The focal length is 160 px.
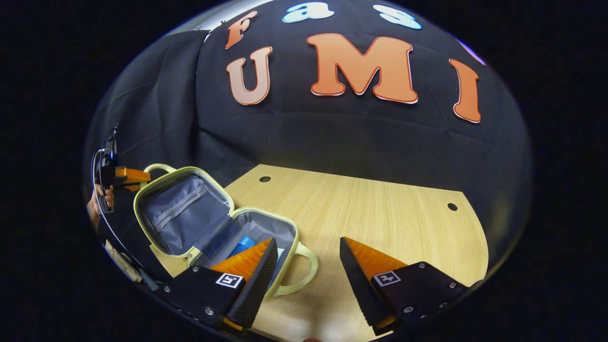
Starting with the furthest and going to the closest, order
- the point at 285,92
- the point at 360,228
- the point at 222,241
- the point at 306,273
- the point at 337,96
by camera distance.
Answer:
1. the point at 285,92
2. the point at 337,96
3. the point at 360,228
4. the point at 222,241
5. the point at 306,273

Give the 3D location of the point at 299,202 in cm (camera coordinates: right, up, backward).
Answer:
(-2.7, -10.7, -53.6)

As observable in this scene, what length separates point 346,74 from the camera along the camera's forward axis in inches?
15.41

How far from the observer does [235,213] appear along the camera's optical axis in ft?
1.274

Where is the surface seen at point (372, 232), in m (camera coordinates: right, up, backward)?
(0.187, -0.187, -0.390)

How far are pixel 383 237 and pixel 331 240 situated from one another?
0.497ft

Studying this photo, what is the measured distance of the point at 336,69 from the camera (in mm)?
393

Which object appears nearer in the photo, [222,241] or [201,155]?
[222,241]

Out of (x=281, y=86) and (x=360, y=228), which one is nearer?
(x=360, y=228)

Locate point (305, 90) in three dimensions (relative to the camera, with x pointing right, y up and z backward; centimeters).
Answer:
(-0.9, 35.2, -48.3)

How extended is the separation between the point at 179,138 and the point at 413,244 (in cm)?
118.0

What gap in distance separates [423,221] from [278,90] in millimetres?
761

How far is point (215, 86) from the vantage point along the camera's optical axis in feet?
1.940

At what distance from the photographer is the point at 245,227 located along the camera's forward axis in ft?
1.333

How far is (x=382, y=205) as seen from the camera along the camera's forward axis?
0.487m

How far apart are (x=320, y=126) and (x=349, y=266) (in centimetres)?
54.0

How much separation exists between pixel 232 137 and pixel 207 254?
2.266 feet

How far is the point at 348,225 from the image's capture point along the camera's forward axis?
0.426 m

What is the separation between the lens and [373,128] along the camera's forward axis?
1.583ft

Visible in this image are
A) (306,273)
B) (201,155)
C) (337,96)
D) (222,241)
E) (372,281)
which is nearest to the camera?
(372,281)

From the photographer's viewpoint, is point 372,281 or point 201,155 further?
point 201,155

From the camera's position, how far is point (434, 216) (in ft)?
1.280

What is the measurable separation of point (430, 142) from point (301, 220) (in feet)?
1.809
